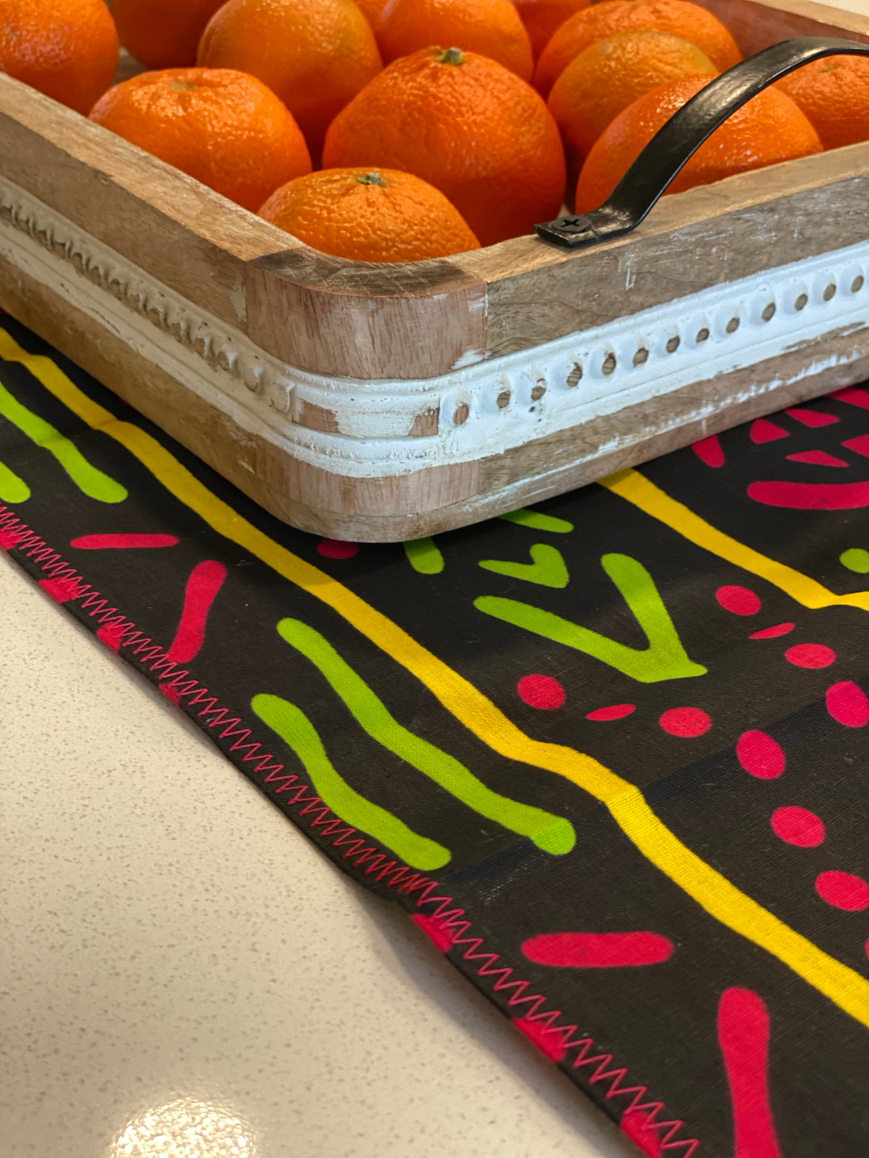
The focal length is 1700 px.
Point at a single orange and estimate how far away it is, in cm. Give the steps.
Position in the image: (713, 158)
Opposite edges: (585, 162), (808, 123)
Size in pixels = sqrt((808 - 585)**2 + (162 - 123)**2) = 226 px
Physical size ~ 6.4 cm
Distance from the camera = focal length * physical size / size in pixels = 1700 * 6.4 / 226 = 48.1 cm
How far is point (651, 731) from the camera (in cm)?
39.2
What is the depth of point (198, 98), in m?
0.48
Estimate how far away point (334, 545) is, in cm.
45.6
